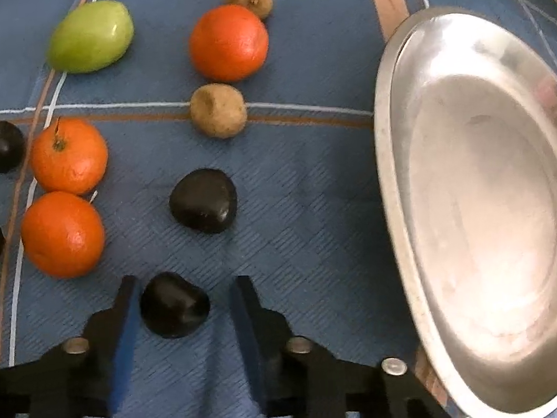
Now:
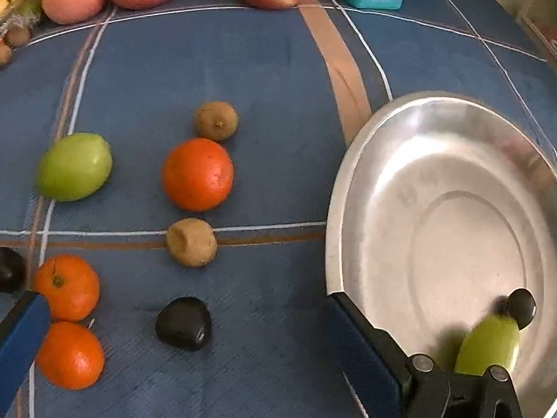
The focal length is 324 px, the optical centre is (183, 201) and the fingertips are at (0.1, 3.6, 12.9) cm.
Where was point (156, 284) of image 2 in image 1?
[173, 158]
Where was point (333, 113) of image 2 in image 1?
[371, 13]
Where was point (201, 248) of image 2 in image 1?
[230, 112]
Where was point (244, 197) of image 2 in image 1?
[277, 75]
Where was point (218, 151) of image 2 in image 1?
[252, 18]
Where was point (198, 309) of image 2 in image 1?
[222, 183]
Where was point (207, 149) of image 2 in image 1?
[241, 13]
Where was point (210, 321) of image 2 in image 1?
[235, 199]
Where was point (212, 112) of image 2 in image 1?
out of view
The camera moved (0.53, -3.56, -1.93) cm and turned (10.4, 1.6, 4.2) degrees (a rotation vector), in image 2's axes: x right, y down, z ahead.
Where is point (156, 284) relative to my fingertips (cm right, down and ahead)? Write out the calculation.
Match in image 1: (173, 158)
Lens distortion: small
Corrected for the turn = (173, 158) rotated by (-10.4, -1.6, -4.2) degrees = (163, 218)
Disparity in y = 218 - 284 = -66 px
Pixels from centre = 218 - 201 = 17 px
Depth = (focal length * move down - pixels from centre * move ahead) / disparity = (324 * (-3.56) - 17 * (-1.93)) / (-66) = (-1153.44 - (-32.81)) / (-66) = -1120.63 / (-66) = 17.0 cm
Right of the camera = (x - centre x) * depth / focal length = (156 - 183) * 17.0 / 324 = -1.4 cm
Down from the camera = (y - centre y) * depth / focal length = (284 - 201) * 17.0 / 324 = 4.4 cm
Offset = (right, down, depth) - fingertips = (-1.4, 4.4, 17.0) - (0.1, 3.6, 12.9) = (-1.5, 0.8, 4.1) cm
Between the fingers? no
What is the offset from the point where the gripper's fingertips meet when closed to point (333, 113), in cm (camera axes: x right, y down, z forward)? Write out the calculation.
Match in image 1: (371, 13)
Lens distortion: too large to triangulate
Depth by eye ~ 18.8 cm
Right of the camera ~ 9.7 cm
Down from the camera ~ -5.7 cm
Offset = (right, down, depth) - fingertips = (9.7, -5.7, 18.8) - (0.1, 3.6, 12.9) = (9.6, -9.3, 5.9) cm
Between the fingers? no
